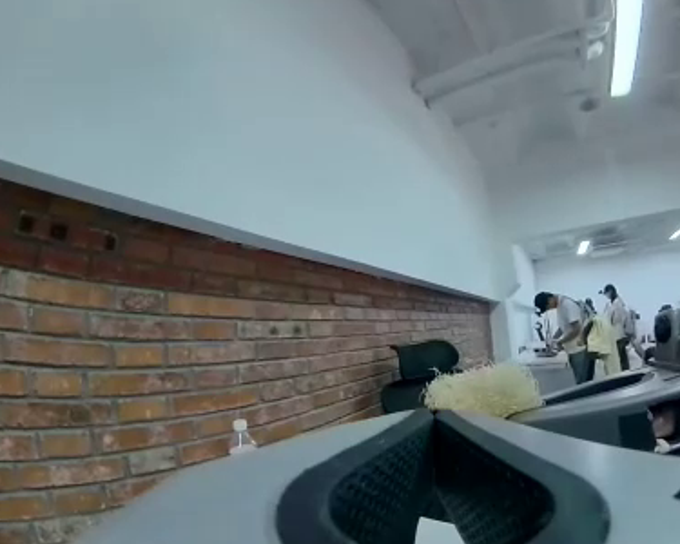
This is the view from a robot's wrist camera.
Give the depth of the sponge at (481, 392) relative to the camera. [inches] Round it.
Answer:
From where the picture was taken, the sponge at (481, 392) is about 5 inches away.
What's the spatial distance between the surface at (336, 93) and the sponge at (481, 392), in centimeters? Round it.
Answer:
Measured point to point, the surface at (336, 93) and the sponge at (481, 392) are 119 centimeters apart.
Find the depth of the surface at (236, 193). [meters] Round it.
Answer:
Relative to the camera, the surface at (236, 193) sits at a depth of 0.67 meters.
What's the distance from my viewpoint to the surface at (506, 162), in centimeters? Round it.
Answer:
The estimated depth of the surface at (506, 162) from the camera is 281 centimeters.
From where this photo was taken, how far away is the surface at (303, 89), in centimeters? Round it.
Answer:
The surface at (303, 89) appears at a camera distance of 89 centimeters.
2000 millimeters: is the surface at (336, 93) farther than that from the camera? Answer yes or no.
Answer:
no
